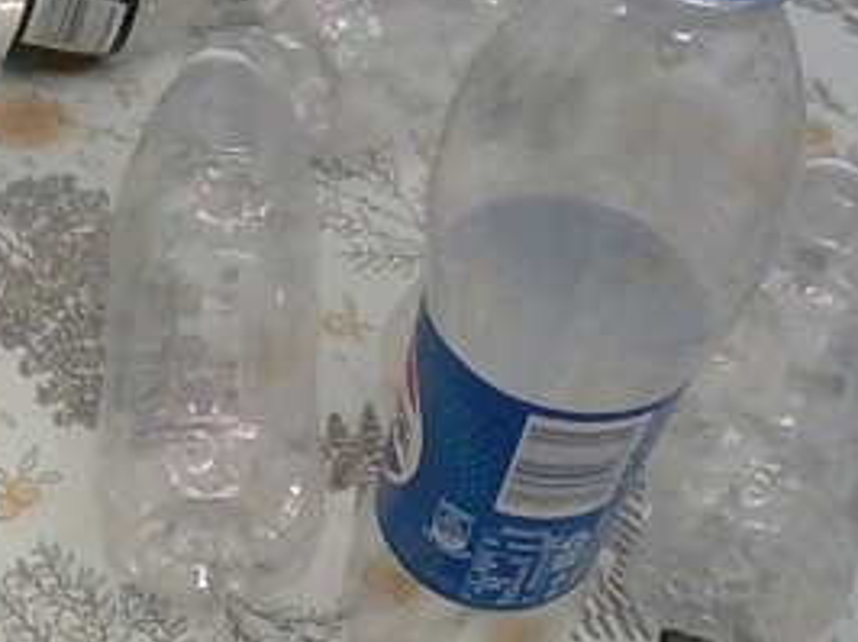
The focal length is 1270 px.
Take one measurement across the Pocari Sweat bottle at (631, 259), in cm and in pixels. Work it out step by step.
Real size ≈ 5.8 cm
Edge pixels: (429, 205), (753, 292)
Size in pixels = √((753 − 429)² + (292 − 205)²) = 335 px
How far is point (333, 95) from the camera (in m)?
0.443
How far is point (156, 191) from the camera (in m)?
0.406
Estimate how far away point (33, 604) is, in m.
0.358
